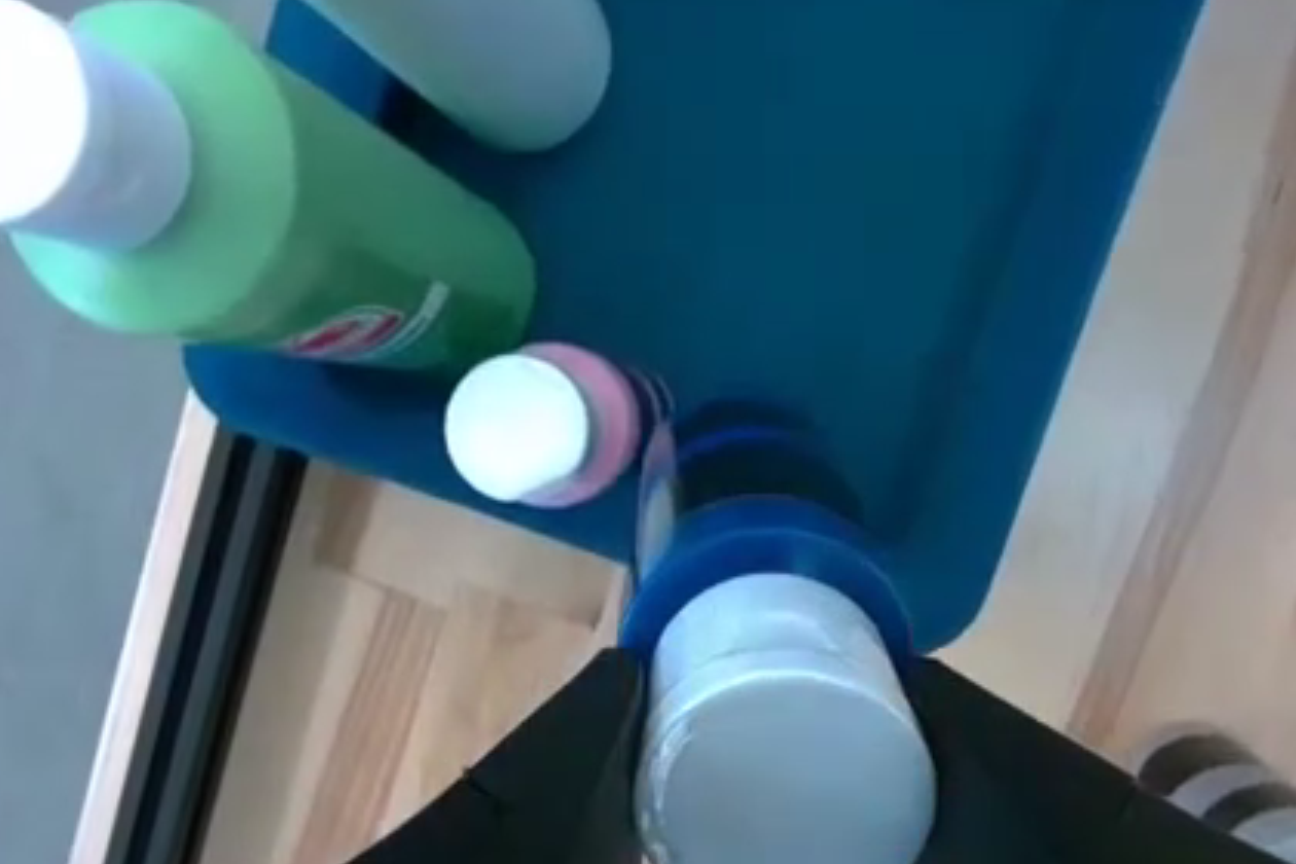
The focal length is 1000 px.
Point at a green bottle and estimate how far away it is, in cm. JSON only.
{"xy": [217, 214], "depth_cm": 14.4}
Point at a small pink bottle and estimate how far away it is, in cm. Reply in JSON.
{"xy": [553, 415], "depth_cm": 18.0}
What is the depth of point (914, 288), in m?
0.267
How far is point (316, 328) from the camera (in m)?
0.176
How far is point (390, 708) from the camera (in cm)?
29.7
